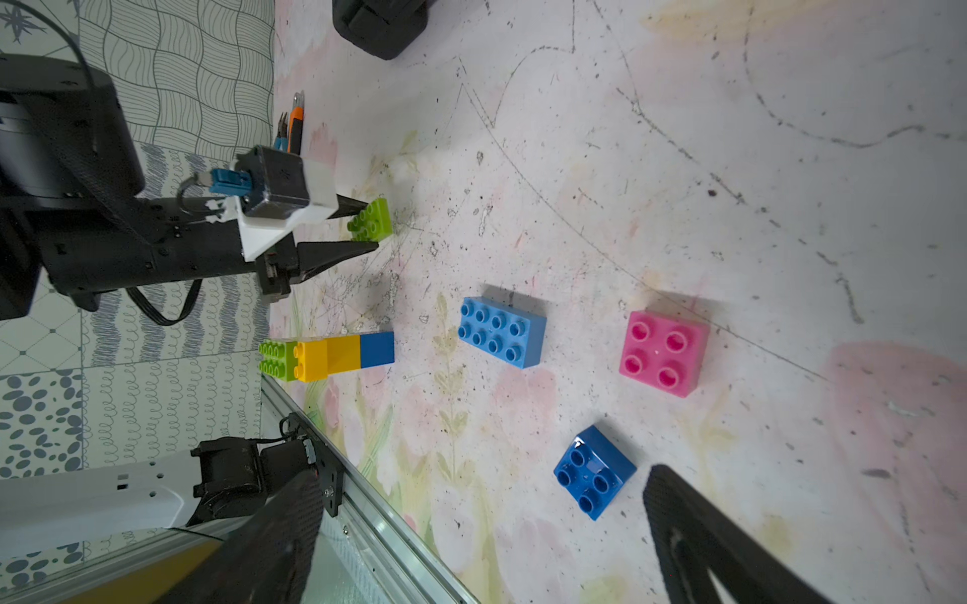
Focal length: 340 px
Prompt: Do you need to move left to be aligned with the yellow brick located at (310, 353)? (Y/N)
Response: Y.

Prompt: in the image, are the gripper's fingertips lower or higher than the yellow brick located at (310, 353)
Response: Lower.

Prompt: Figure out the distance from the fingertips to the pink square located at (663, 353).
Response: 11 cm.

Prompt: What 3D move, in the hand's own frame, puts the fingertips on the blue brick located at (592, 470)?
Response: 6 cm to the right, then 8 cm down, then 7 cm forward.

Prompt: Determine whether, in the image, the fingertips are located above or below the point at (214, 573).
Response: Above.

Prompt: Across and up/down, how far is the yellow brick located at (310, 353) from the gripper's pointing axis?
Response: 15 cm to the left, then 8 cm down.

